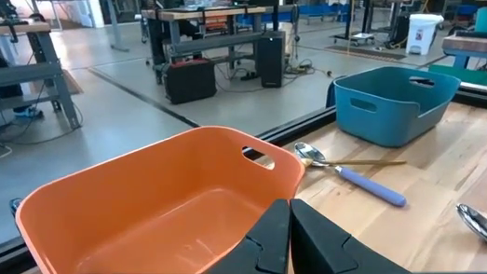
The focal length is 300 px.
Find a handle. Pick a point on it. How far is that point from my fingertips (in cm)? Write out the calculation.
Where the fingertips would meet: pixel (290, 213), depth ≈ 11.0 cm
Handle: pixel (385, 194), depth ≈ 35.2 cm
Ahead = object depth - fingertip depth = 35.2 - 11.0 = 24.2 cm
Right of the fingertips ≈ 13.4 cm
Down from the fingertips ≈ 2.0 cm
Straight-line distance = √(ahead² + right² + down²) = √(24.2² + 13.4² + 2.0²) = 27.7 cm
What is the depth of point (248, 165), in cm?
33.1
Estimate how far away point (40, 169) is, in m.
2.07
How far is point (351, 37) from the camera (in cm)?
531.8
